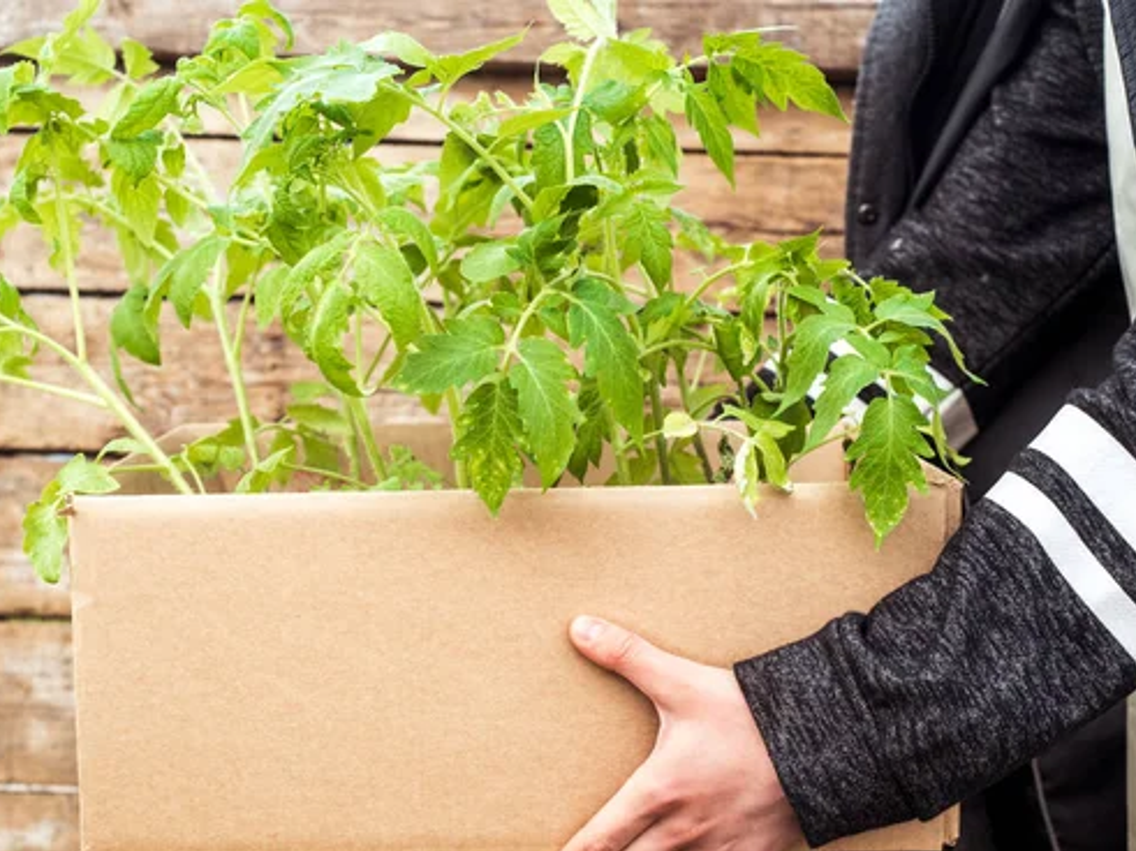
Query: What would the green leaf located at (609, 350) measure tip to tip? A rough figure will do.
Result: Roughly 8cm at its longest.
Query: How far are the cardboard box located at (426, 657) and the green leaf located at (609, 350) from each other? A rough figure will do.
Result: Just about 17cm.
